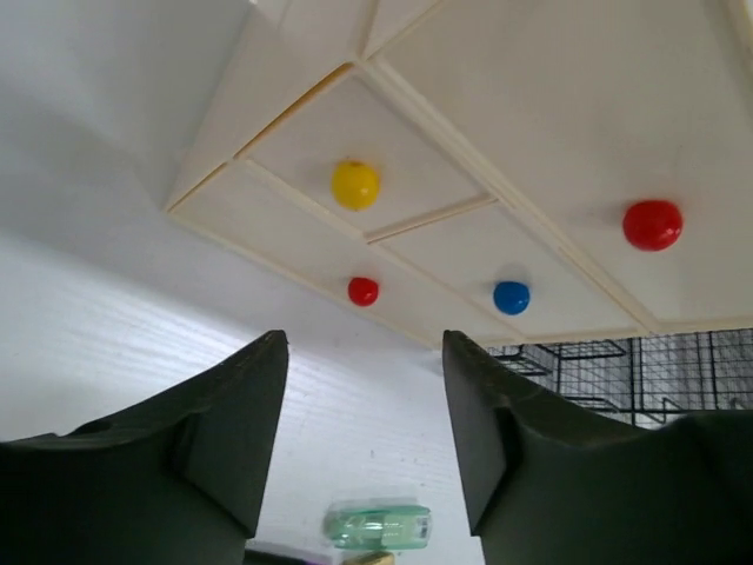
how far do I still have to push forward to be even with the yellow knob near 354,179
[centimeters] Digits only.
5.9
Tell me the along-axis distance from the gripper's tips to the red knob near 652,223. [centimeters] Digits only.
3.6
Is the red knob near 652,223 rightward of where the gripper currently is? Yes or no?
Yes.
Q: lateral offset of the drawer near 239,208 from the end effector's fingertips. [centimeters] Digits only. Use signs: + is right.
-6.1
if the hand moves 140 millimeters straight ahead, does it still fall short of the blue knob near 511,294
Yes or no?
No.
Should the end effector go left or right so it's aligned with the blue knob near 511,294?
right
